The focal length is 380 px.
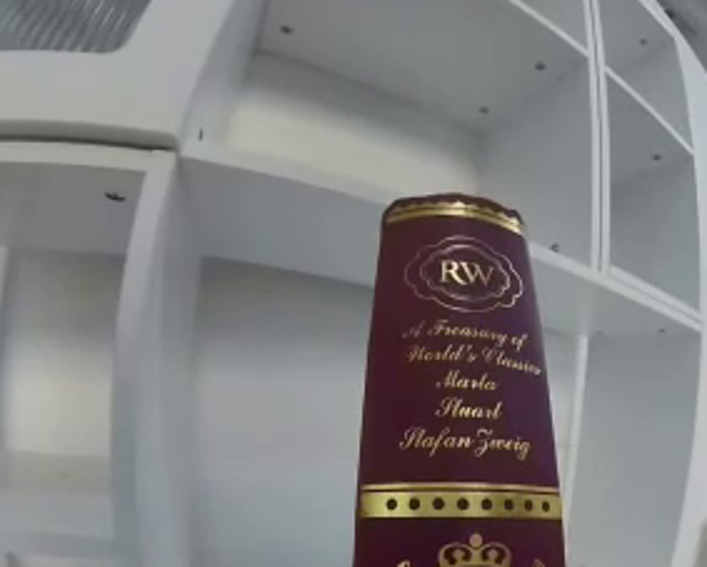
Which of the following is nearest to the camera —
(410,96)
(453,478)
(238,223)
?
(453,478)

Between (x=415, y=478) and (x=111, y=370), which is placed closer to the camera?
(x=415, y=478)

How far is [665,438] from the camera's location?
0.442 metres

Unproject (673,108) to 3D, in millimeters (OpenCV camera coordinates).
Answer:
(569, -382, 565)

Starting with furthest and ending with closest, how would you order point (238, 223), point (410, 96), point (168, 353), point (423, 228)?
1. point (410, 96)
2. point (238, 223)
3. point (168, 353)
4. point (423, 228)

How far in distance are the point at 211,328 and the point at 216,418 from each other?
0.382 ft

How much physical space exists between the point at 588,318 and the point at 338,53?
55.2cm

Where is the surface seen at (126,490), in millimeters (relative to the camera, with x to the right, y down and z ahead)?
(-147, 115, 203)

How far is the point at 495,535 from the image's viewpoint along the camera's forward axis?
6.7cm

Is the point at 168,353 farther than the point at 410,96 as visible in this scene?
No

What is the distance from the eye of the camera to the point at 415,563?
0.223ft

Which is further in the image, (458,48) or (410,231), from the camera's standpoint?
(458,48)

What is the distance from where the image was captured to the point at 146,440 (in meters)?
0.240

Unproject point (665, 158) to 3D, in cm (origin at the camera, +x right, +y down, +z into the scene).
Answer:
(52.8, -26.2, 54.3)

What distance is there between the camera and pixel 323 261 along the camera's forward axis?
1.537ft

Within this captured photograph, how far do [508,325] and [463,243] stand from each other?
0.027 m

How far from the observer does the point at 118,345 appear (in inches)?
8.80

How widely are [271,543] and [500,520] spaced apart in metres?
0.514

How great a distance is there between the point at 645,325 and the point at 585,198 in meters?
0.261

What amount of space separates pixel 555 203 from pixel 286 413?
45.1 centimetres

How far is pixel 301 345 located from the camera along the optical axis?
20.83 inches

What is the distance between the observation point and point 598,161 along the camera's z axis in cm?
40.2

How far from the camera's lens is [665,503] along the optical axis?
15.87 inches
